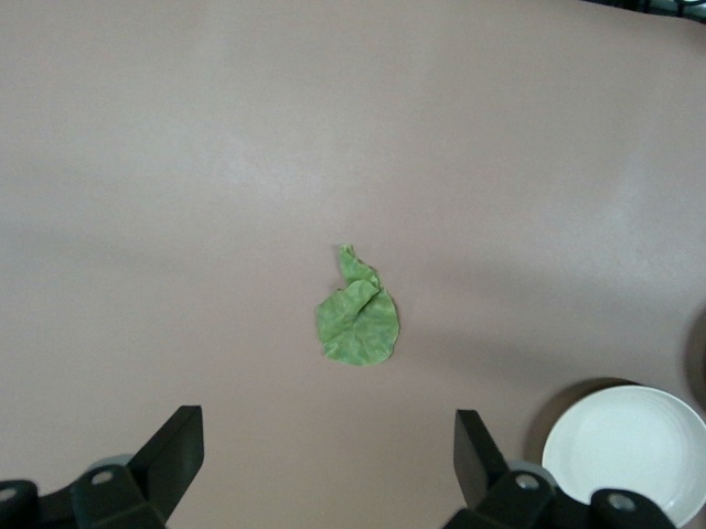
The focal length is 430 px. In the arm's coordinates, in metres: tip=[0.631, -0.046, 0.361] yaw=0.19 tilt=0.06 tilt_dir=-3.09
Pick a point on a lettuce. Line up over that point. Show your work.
Lettuce: at (357, 315)
Spot straight below the gripper: (366, 298)
Error right in the picture ≈ -0.011 m
Error up in the picture ≈ -0.023 m
Picture right, in the arm's axes = (cos(yaw), sin(yaw)) = (cos(0.19), sin(0.19)) = (0.982, 0.189)
Picture up, in the arm's axes = (-sin(yaw), cos(yaw)) = (-0.189, 0.982)
Move = error right * picture right + error up * picture up = -0.011 * (0.982, 0.189) + (-0.023) * (-0.189, 0.982) = (-0.006, -0.025) m
Target = tip + move = (0.631, -0.046) + (-0.006, -0.025) = (0.625, -0.071) m
Length of the move = sqrt((-0.006)^2 + (-0.025)^2) = 0.026 m
Already lined up (within 0.02 m)? 0.026 >= 0.02, so no
